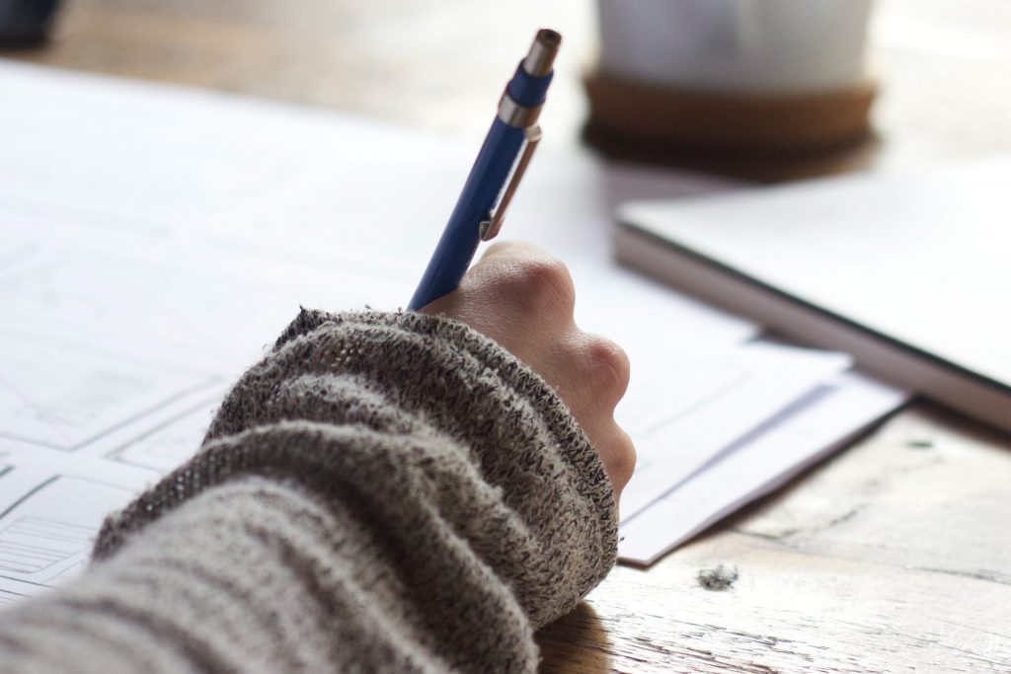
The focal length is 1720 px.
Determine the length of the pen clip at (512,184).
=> 1.4 inches
